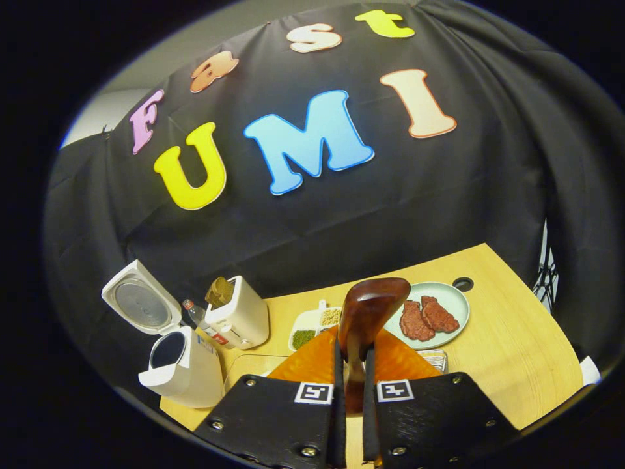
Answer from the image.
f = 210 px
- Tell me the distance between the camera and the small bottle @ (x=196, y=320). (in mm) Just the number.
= 481
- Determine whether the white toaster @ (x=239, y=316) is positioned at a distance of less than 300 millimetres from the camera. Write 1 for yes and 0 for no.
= 0
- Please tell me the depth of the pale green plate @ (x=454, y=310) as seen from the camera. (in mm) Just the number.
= 349
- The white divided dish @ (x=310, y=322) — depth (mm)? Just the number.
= 522
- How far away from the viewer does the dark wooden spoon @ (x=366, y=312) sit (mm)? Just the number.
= 84
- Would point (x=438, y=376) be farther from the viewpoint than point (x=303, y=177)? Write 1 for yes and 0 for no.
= 0
